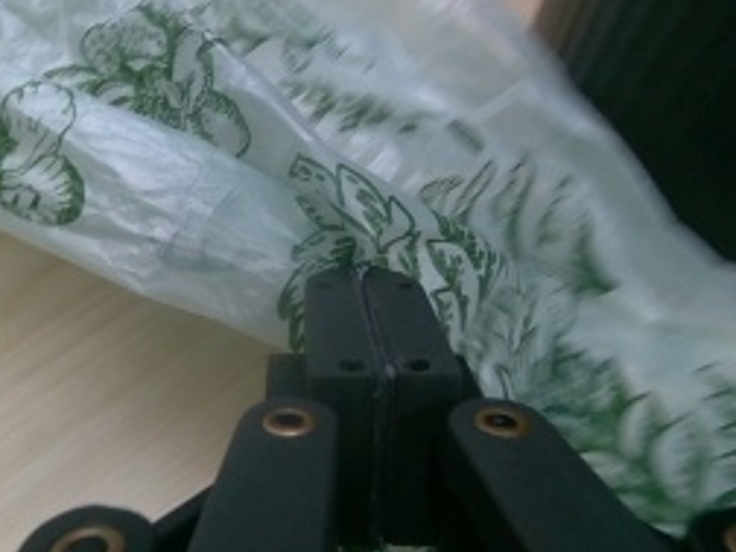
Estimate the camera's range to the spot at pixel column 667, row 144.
0.181 m.
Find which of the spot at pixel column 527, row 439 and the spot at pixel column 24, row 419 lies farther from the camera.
The spot at pixel column 24, row 419.
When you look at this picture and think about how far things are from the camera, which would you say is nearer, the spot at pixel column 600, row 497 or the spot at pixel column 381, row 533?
The spot at pixel column 600, row 497.
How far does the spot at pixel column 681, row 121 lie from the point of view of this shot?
0.174 m.
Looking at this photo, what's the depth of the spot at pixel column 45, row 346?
0.137 m.
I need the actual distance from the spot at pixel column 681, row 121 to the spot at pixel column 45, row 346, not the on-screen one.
0.168 m.
